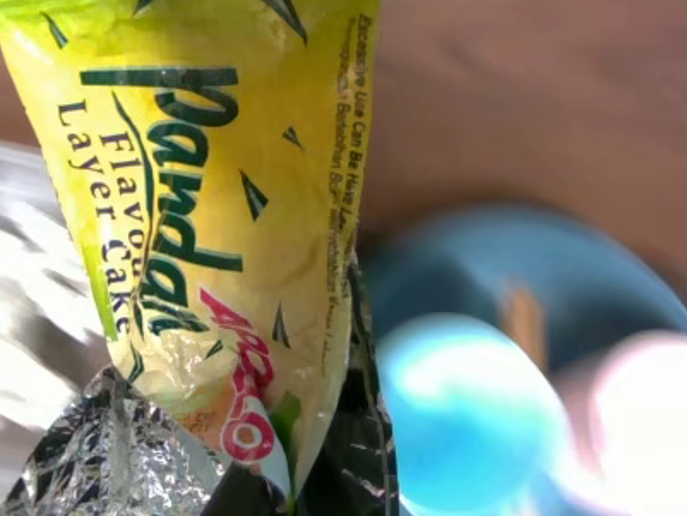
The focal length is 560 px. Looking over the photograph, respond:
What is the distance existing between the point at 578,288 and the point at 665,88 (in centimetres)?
18.1

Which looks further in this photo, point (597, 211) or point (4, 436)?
point (597, 211)

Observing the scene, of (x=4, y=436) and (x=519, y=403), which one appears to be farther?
(x=4, y=436)

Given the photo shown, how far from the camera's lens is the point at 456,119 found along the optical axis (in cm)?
36.6

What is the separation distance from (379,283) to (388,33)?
186mm

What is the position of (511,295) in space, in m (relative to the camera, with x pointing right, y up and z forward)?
(0.091, -0.021, 0.318)

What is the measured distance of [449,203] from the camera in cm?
34.9

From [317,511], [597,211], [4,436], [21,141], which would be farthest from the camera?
[597,211]

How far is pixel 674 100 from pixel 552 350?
206mm

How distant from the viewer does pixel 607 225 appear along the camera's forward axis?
0.363 m

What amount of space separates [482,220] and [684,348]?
12.7 cm

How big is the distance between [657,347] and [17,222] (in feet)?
1.070

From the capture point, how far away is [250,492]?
69mm

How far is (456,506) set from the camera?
0.217 meters

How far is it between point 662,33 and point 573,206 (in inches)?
6.15

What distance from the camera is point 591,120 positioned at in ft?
1.259

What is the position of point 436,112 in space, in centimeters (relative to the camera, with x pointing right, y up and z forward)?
(5.8, 9.3, 36.5)

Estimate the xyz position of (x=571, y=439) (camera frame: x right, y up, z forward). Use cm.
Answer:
(8.9, -7.2, 23.0)

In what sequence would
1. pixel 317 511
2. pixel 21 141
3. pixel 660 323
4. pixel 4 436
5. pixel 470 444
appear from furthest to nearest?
1. pixel 21 141
2. pixel 660 323
3. pixel 4 436
4. pixel 470 444
5. pixel 317 511

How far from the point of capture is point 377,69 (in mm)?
367

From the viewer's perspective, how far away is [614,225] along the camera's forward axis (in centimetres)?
36.4

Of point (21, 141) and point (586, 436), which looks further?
point (21, 141)

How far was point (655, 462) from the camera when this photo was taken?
23.5 centimetres
